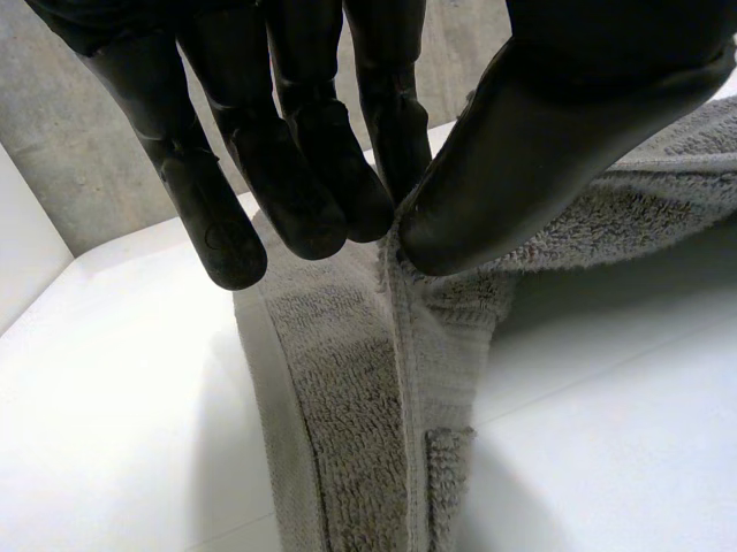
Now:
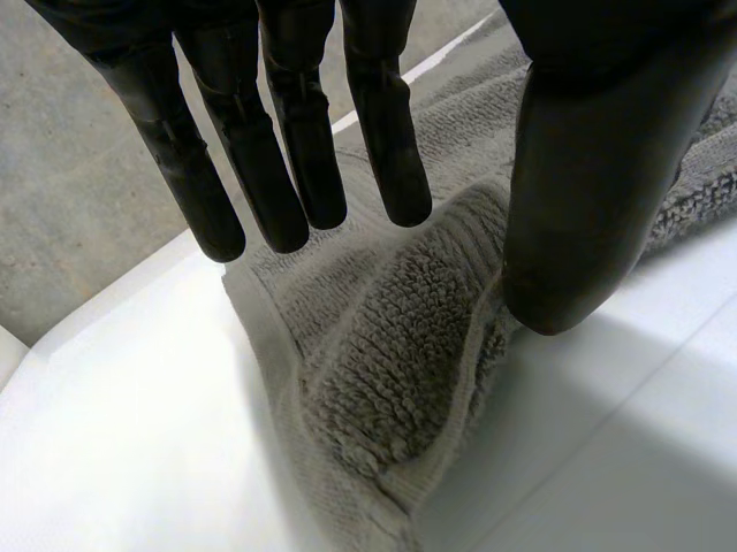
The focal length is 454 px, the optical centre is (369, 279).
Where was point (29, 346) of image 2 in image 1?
[74, 256]
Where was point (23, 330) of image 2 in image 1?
[73, 241]
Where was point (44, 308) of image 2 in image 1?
[95, 228]
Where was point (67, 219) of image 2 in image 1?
[136, 160]
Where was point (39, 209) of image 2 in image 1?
[117, 146]
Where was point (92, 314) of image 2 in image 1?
[133, 247]
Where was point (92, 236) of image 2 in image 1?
[152, 180]
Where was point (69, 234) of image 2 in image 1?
[134, 173]
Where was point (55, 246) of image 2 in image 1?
[120, 180]
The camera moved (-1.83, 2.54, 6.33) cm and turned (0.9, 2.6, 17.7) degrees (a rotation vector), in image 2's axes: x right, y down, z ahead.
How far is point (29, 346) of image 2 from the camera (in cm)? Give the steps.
Same point in image 1: (74, 256)
Lens distortion: small
Corrected for the turn = (74, 256) rotated by (-0.9, -2.6, -17.7) degrees = (52, 359)
Disparity in x = 52 - 29 = 23 px
Pixels from centre = 52 - 369 = -317 px
Depth = (focal length * move right - pixels from centre * move ahead) / disparity = (454 * (-1.83) - (-317) * 6.33) / 23 = (-830.82 - (-2006.61)) / 23 = 1175.79 / 23 = 51.1 cm
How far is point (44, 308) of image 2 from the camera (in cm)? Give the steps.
Same point in image 1: (95, 228)
Lens distortion: small
Corrected for the turn = (95, 228) rotated by (-0.9, -2.6, -17.7) degrees = (65, 325)
Disparity in x = 65 - 44 = 21 px
Pixels from centre = 65 - 369 = -304 px
Depth = (focal length * move right - pixels from centre * move ahead) / disparity = (454 * (-1.83) - (-304) * 6.33) / 21 = (-830.82 - (-1924.32)) / 21 = 1093.5 / 21 = 52.1 cm
